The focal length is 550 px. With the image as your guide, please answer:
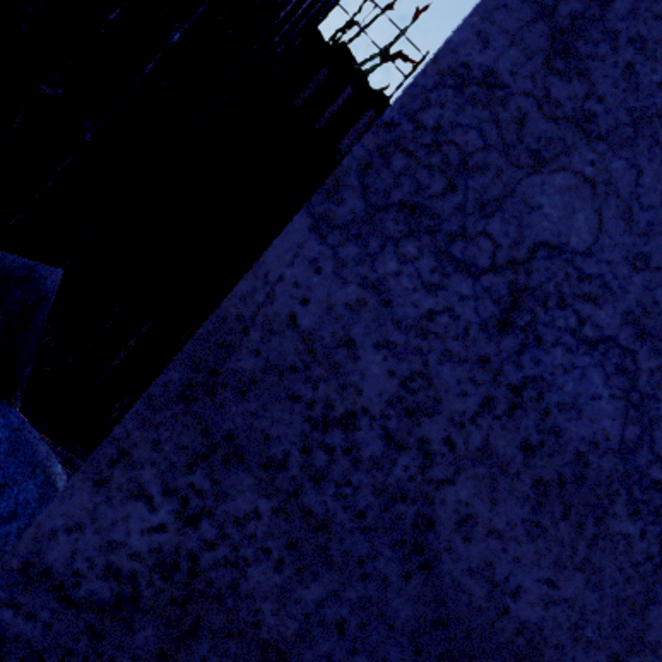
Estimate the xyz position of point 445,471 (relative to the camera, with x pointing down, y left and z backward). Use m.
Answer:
(0.14, -0.11, -0.55)

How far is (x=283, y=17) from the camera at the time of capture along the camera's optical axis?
837cm

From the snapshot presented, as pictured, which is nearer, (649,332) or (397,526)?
(397,526)

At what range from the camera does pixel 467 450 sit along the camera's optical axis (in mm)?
554

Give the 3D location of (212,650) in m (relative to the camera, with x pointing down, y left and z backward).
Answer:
(0.30, 0.11, -0.48)

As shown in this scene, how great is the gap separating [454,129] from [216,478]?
0.41 meters

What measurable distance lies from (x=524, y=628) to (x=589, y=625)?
71 millimetres

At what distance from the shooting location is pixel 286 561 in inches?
19.8

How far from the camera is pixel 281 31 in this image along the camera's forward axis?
8.44 meters

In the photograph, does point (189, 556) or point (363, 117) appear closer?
point (189, 556)

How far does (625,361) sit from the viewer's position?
1.97ft

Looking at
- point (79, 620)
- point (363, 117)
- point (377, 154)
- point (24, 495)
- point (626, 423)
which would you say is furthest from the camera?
point (363, 117)

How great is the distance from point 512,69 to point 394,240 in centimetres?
20

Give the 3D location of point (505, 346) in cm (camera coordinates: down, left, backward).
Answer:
(2, -17, -57)

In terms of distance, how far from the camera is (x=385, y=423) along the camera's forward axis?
21.1 inches

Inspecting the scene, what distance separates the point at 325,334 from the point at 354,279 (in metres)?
0.06

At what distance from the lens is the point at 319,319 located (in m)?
0.53

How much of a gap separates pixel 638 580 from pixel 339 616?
32cm

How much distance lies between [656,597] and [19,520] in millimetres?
3172

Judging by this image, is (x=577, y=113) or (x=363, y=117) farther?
(x=363, y=117)

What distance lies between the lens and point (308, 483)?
0.51 meters

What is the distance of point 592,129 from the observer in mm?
609

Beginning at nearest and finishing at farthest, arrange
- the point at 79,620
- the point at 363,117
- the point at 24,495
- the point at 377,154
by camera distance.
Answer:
the point at 79,620
the point at 377,154
the point at 24,495
the point at 363,117
